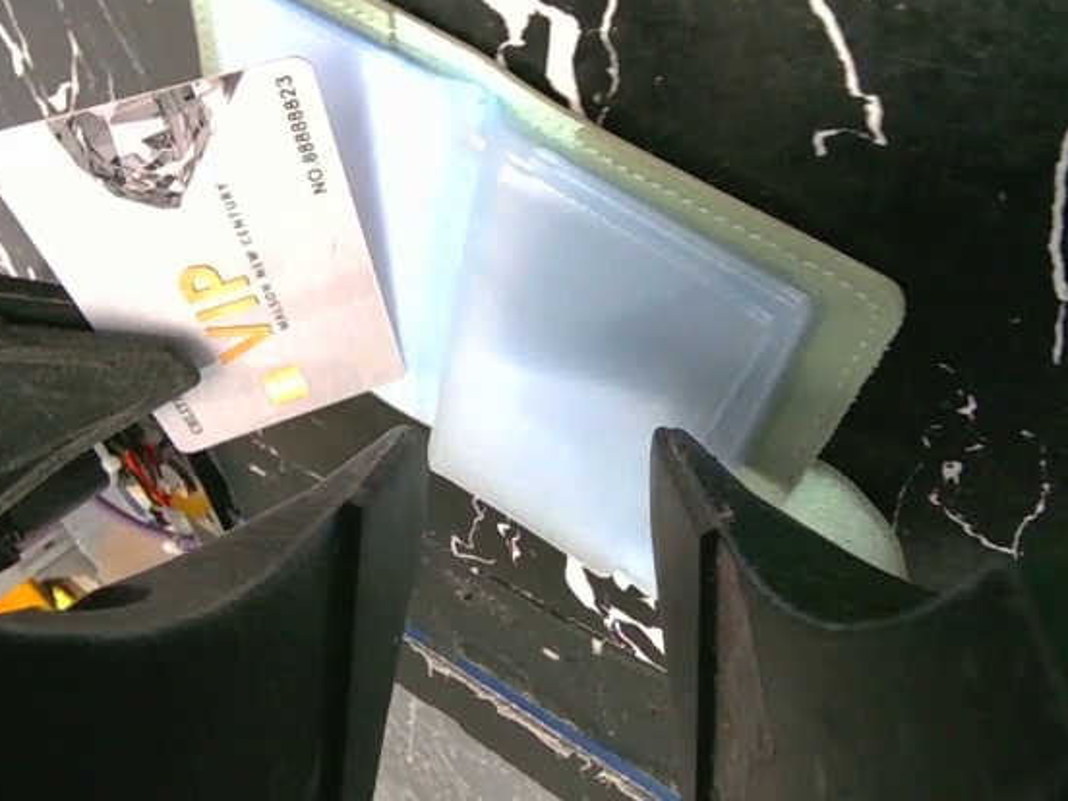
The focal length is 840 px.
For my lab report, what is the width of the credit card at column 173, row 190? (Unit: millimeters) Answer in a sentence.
Edge to edge, the credit card at column 173, row 190 spans 53 mm.
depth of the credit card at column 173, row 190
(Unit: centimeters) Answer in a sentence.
From the viewpoint of this photo, the credit card at column 173, row 190 is 14.6 cm away.
